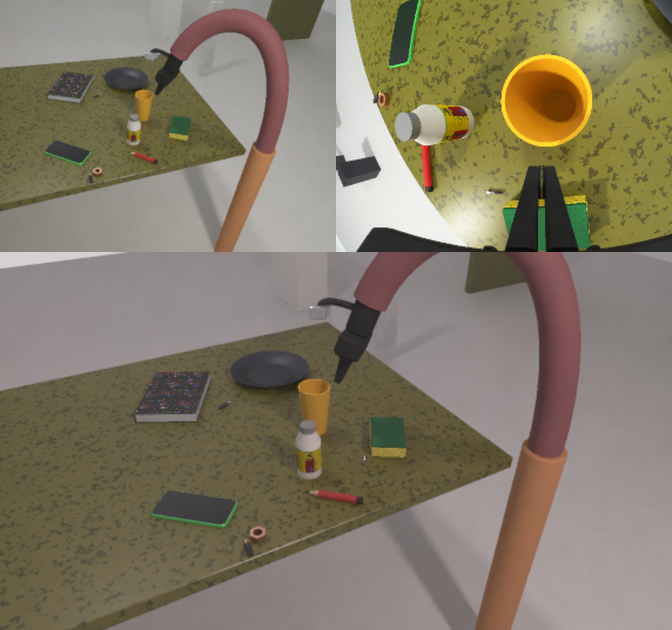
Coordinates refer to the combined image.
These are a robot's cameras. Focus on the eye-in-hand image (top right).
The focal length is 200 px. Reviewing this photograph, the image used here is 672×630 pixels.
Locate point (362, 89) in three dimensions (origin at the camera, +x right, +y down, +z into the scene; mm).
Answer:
(-1378, -310, 1574)

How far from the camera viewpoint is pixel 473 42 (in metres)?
0.285

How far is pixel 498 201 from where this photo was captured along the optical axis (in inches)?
11.25

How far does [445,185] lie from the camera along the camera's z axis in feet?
1.051

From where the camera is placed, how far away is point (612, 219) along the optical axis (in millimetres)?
226

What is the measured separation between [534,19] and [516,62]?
0.224 feet

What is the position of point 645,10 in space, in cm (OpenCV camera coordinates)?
(18.6, -16.0, 18.8)

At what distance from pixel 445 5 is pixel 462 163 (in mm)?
273

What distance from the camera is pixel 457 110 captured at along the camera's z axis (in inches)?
10.27

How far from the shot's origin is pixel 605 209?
9.03 inches

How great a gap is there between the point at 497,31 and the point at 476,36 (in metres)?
0.035

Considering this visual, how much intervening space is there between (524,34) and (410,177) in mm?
1421

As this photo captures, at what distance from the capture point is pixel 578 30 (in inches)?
8.93

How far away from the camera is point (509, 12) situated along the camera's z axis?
26.1 cm

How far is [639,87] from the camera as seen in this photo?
0.668 ft

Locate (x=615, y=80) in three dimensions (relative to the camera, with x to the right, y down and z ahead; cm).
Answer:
(13.7, -5.7, 21.5)

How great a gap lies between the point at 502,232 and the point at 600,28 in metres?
0.333
